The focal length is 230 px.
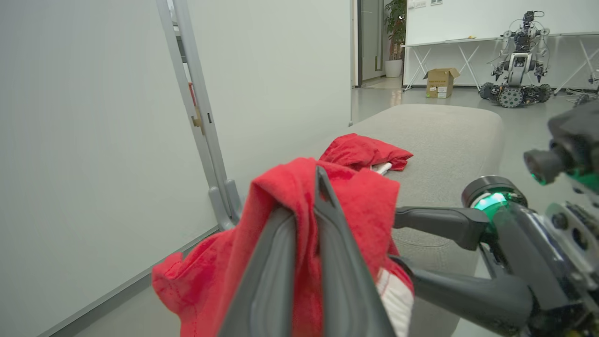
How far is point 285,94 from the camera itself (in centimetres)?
102.2

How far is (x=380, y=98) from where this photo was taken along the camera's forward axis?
3.20 metres

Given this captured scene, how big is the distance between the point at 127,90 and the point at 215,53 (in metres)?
0.29

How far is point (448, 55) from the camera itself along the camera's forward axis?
3018 mm

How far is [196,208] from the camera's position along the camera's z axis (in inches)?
31.95

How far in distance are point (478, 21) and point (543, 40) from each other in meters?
0.77

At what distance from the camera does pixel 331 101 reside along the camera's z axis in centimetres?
128.5

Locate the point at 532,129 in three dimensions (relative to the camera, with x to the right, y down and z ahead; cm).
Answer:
(171.2, -23.9, 161.8)

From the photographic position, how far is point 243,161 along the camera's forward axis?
36.25 inches

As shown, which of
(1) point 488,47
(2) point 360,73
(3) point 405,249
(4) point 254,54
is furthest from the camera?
(2) point 360,73

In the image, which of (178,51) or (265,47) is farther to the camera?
(265,47)

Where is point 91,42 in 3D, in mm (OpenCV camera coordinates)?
(-492, -283, 517)

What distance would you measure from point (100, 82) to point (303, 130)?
2.601 feet

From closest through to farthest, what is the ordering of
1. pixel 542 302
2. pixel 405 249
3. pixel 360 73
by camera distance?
pixel 542 302
pixel 405 249
pixel 360 73

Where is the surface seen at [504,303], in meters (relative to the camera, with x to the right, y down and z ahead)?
(0.092, 0.063, 0.097)

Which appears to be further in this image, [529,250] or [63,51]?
[63,51]

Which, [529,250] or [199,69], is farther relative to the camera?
[199,69]

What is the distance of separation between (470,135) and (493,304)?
2.621 ft

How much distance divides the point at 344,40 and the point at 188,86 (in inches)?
36.29

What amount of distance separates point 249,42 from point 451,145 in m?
0.76

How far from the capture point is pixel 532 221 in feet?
0.39

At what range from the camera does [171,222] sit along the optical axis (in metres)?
0.75

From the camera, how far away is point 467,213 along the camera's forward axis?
15.5 cm
